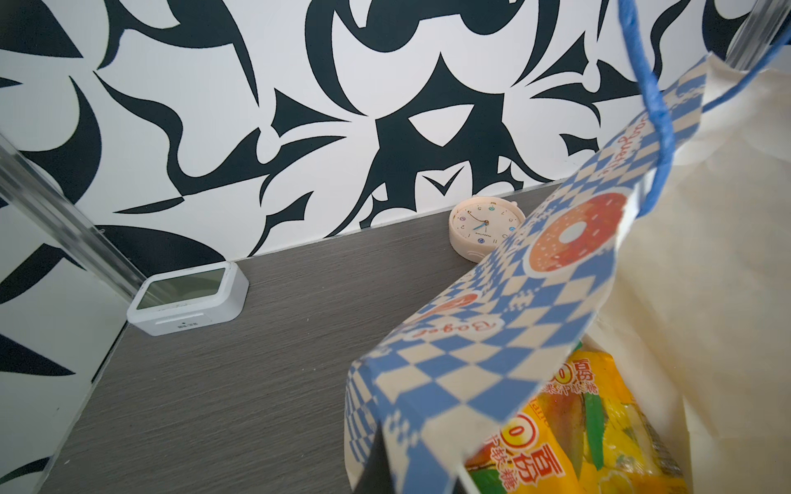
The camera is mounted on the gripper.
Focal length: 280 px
(1) Someone sharing the camera's viewpoint is told to glance toward the white digital clock at column 193, row 297. With 12 o'clock straight ahead, should they glance nearer 3 o'clock or 9 o'clock?
A) 3 o'clock
B) 9 o'clock
Solution: B
(2) If the white digital clock at column 193, row 297 were moved to the other side of the round clock at column 484, row 220, which way would it travel in the picture, right or left?
A) right
B) left
Solution: A
